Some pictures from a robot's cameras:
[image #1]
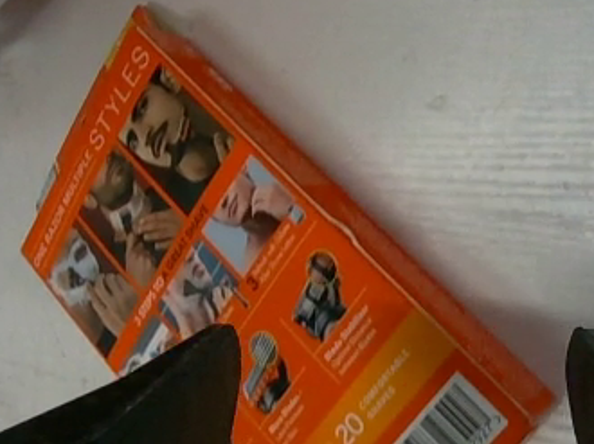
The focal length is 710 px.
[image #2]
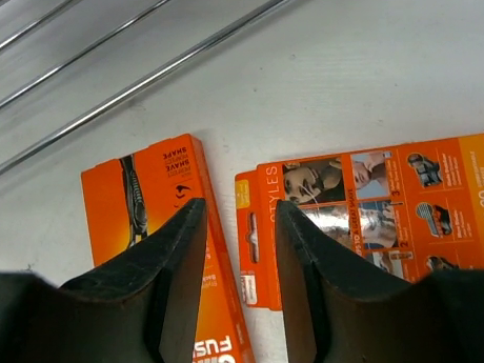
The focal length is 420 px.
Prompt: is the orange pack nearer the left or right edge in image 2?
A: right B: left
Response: A

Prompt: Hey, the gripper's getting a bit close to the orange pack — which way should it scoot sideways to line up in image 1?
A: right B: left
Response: B

